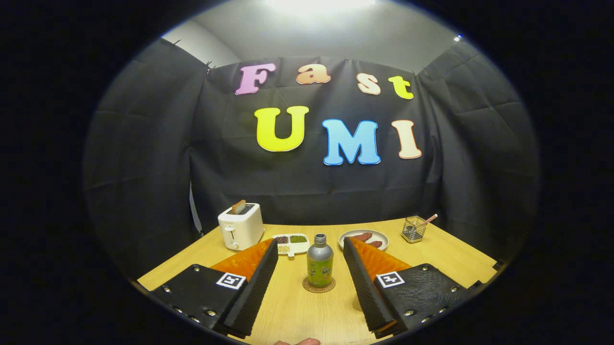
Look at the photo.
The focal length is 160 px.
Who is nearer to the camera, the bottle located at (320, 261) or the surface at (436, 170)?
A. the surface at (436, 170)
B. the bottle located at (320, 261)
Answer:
B
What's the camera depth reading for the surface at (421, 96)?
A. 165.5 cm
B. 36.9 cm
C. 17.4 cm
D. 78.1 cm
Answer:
D
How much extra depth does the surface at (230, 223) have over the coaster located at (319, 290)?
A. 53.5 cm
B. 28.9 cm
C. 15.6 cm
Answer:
C
